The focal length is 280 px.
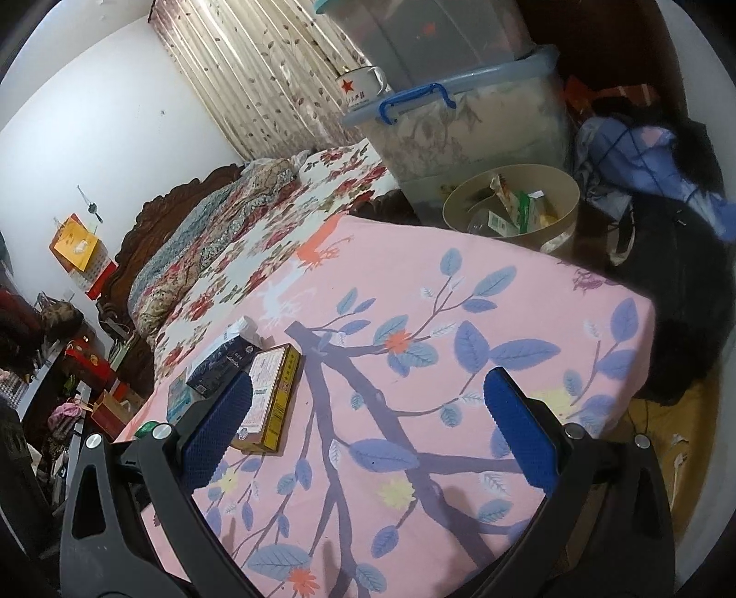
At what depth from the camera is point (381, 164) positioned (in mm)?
981

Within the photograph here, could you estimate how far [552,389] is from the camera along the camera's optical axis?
158mm

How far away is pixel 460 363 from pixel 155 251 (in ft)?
7.879

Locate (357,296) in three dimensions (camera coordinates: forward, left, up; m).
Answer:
(0.351, 0.013, -0.001)

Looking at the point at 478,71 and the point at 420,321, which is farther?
the point at 478,71

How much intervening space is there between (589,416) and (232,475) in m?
0.323

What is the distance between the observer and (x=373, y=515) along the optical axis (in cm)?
15.4

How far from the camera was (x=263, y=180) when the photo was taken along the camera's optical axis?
1482mm

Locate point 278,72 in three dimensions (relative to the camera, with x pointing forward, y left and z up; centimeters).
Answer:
(122.2, 52.3, 131.2)

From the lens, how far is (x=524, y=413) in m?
0.075

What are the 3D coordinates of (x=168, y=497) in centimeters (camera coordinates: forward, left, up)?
(3.8, 4.4, -4.5)

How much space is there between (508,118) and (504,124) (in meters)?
0.016

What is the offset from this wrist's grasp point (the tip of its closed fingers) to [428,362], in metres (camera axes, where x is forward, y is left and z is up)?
(0.102, -0.049, -0.020)

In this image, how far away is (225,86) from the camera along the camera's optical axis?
1.506 m

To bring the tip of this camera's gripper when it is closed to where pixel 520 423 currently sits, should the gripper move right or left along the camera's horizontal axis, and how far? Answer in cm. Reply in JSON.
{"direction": "right", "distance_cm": 4.9}

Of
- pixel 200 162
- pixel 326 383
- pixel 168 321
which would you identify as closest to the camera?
pixel 326 383

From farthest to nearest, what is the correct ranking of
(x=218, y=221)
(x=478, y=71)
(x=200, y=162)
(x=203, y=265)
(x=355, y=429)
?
(x=200, y=162)
(x=218, y=221)
(x=203, y=265)
(x=478, y=71)
(x=355, y=429)

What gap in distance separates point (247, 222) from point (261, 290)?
1.074 m

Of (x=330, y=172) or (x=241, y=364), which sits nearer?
(x=241, y=364)

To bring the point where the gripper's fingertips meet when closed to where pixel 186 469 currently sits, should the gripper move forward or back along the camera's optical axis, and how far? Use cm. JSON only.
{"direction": "back", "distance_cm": 7.4}

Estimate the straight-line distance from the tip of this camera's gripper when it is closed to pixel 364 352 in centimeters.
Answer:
14.7

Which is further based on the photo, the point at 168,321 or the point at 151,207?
the point at 151,207

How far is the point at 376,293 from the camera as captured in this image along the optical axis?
1.101 feet

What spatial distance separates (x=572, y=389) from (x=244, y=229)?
1586 millimetres

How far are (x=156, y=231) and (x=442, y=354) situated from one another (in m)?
2.426

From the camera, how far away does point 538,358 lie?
180 millimetres

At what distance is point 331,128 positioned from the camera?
1.469 metres
